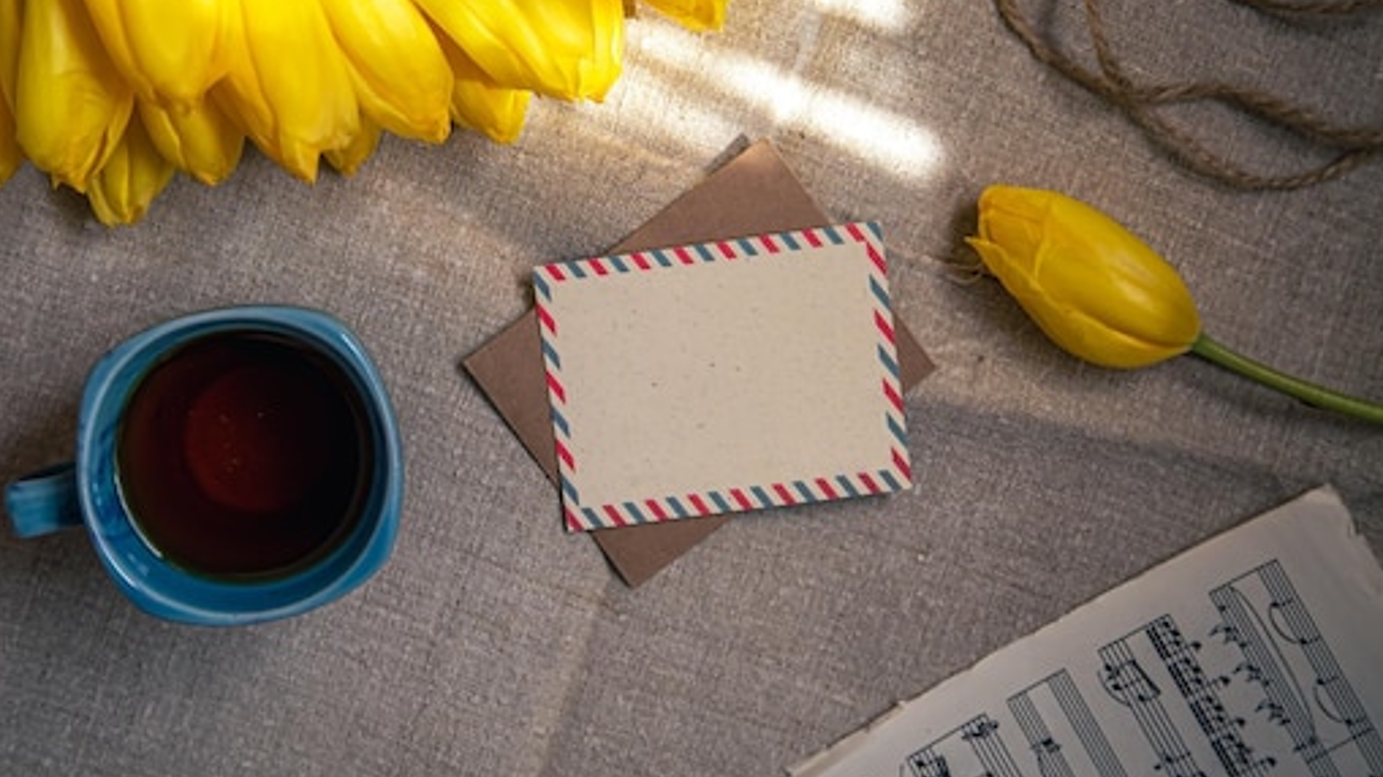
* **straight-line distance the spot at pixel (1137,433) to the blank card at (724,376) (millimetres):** 123
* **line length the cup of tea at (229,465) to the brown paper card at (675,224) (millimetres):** 147
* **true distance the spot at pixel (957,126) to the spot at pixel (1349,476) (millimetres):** 155
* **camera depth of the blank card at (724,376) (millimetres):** 698
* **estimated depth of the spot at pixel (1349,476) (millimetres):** 708
